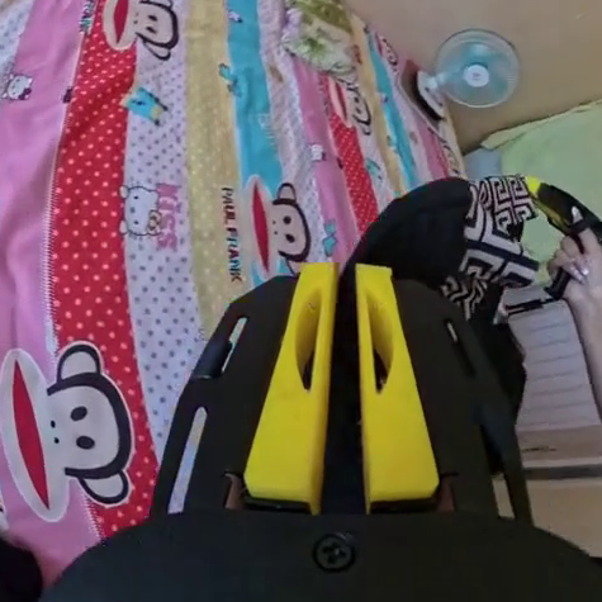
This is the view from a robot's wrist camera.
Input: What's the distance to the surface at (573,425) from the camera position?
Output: 179.1 cm.
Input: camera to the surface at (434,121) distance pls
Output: 114.6 cm.
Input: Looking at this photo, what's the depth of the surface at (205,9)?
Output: 56.3 cm.
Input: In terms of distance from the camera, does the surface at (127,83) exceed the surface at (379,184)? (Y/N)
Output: N.
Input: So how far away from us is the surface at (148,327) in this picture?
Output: 42.9 cm.
